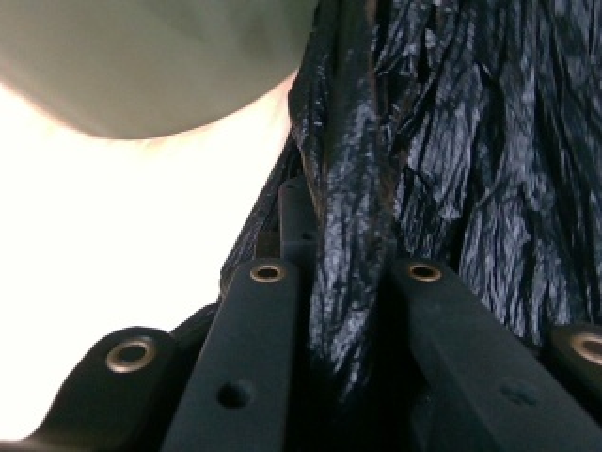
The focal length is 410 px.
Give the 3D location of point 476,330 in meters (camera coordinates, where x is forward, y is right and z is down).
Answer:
(0.064, 0.028, 0.016)

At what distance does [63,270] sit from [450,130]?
0.436ft

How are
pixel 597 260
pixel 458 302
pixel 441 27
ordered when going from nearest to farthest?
pixel 458 302 → pixel 597 260 → pixel 441 27

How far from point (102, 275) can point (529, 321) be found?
126 millimetres

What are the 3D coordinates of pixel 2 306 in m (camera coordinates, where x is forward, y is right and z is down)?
(0.140, -0.104, 0.028)

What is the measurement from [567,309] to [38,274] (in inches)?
6.29

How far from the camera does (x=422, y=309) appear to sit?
6.9 cm

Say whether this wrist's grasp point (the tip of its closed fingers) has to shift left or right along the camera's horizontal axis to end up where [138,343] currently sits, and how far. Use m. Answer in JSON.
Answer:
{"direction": "left", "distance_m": 0.029}

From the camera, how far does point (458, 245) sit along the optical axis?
0.100 meters

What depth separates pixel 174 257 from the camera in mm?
132

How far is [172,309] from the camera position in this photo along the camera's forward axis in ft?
0.414

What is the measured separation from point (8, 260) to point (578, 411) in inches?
6.75

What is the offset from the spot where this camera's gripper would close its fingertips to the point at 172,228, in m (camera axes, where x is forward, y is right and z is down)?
(0.029, -0.047, 0.006)

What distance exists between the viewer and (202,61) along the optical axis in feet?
0.423

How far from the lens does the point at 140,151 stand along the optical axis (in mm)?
152

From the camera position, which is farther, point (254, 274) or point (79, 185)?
point (79, 185)

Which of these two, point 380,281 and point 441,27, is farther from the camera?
point 441,27

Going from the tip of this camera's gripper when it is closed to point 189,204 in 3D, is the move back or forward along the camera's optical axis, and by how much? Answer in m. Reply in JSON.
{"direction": "forward", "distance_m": 0.031}

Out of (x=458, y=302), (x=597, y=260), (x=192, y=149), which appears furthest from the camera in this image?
(x=192, y=149)

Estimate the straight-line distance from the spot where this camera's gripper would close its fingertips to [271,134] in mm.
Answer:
46

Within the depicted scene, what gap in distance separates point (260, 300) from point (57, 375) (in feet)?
0.314

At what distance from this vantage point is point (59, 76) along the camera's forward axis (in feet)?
0.402

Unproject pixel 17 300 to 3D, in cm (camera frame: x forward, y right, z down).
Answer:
(13.9, -9.8, 2.6)

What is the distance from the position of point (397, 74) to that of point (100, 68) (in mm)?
88

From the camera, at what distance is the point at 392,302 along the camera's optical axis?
0.254ft

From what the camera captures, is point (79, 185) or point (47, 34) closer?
point (47, 34)

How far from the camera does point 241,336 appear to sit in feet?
0.205
